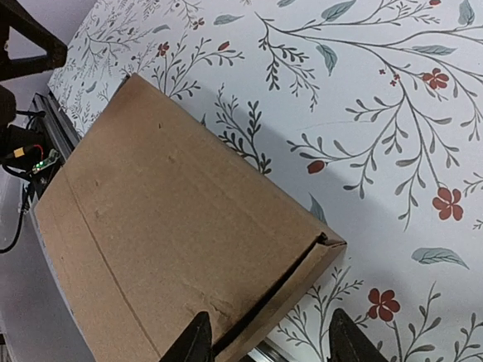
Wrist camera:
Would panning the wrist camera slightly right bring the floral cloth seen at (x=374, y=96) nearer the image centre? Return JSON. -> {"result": "yes"}
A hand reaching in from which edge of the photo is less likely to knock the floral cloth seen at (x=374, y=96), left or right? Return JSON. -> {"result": "left"}
